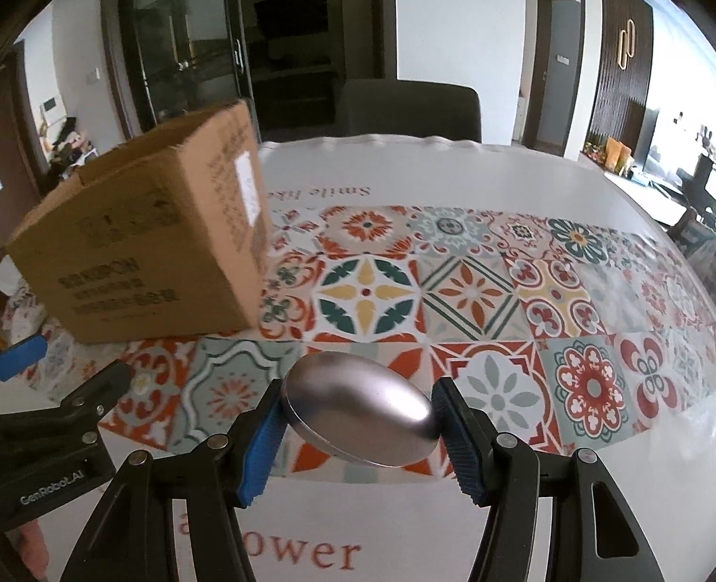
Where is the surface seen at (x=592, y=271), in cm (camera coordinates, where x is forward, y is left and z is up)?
(25.3, -26.5, 2.7)

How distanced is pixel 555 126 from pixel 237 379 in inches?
145.03

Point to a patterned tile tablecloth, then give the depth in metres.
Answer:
(498, 290), 0.238 metres

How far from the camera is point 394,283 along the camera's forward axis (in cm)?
24.8

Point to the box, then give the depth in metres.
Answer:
(142,253), 0.146 metres

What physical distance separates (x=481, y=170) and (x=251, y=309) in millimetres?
409

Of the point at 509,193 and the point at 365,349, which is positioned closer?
the point at 365,349

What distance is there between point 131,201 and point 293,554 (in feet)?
0.706

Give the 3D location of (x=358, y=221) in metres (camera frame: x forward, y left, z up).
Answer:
(0.315, 0.000, 0.076)

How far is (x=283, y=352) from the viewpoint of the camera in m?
0.205

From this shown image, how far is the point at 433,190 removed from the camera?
1.194 feet

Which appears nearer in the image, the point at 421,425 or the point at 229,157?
the point at 421,425

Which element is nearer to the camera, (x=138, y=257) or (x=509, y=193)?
(x=138, y=257)

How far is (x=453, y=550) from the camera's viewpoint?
107 millimetres

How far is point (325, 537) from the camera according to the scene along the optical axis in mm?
118

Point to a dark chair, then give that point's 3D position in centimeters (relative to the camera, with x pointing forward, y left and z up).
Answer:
[408,110], at (63.9, -12.7, 46.3)

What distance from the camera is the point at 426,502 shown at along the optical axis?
13.0cm

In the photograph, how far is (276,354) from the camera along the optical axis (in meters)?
0.205

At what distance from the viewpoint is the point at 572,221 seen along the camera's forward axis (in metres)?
0.321

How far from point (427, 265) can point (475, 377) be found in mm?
116
